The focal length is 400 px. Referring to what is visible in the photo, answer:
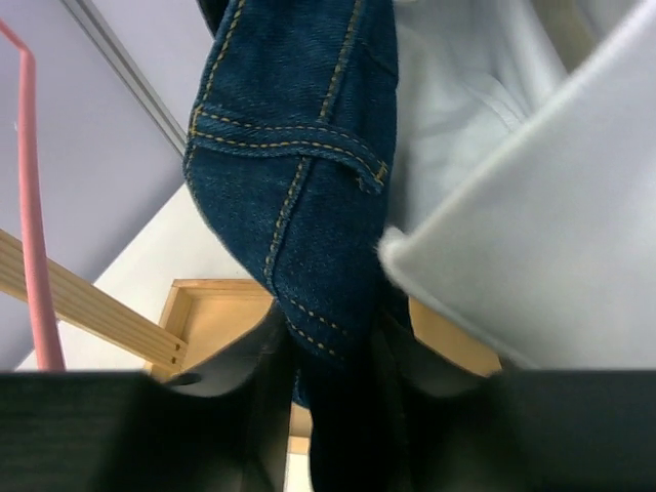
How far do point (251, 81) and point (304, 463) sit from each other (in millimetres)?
519

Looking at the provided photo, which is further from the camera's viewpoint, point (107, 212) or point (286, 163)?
point (107, 212)

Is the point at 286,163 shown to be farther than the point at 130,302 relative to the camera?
No

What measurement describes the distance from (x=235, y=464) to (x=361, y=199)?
77mm

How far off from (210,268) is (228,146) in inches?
25.41

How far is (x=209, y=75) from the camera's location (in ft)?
0.385

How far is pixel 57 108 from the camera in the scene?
0.639 m

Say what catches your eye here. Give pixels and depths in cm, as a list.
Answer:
- skirt [297, 154]: 11.3 cm

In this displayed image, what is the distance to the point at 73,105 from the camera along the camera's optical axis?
656mm

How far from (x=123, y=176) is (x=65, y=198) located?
0.112 m

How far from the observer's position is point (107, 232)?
0.794 m

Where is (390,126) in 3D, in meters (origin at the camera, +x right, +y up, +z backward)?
(0.019, 0.042, -0.134)

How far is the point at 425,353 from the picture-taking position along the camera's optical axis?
0.296 feet

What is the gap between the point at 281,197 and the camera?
11.1cm

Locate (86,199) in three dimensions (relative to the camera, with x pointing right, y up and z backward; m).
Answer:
(-0.454, 0.094, -0.736)

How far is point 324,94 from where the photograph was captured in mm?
120

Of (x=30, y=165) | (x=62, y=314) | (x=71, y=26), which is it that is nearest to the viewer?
(x=30, y=165)

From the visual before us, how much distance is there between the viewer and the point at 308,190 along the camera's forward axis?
0.110m
